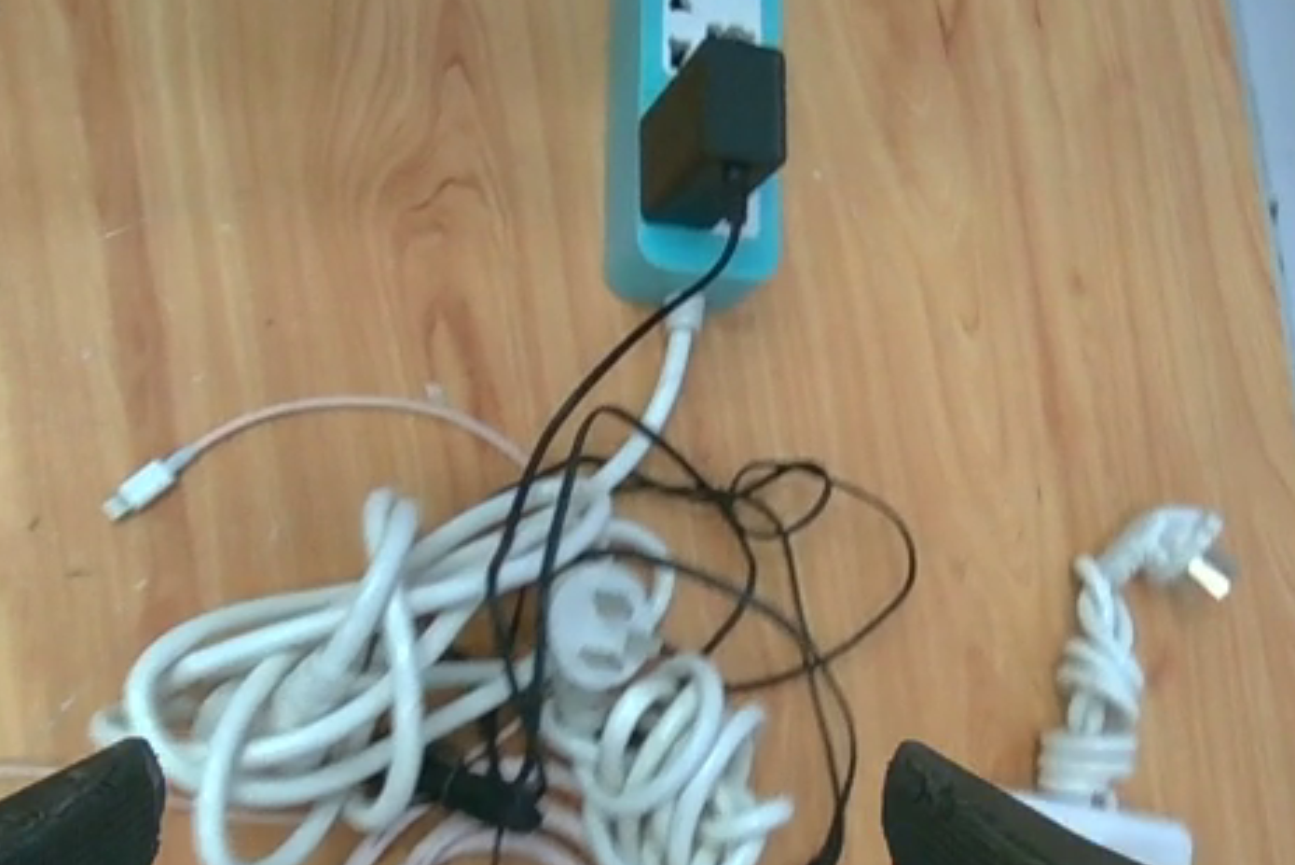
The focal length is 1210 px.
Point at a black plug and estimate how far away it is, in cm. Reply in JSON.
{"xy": [711, 146], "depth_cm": 32.5}
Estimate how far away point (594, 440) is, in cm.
39.3
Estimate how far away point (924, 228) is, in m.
0.437
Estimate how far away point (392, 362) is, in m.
0.375
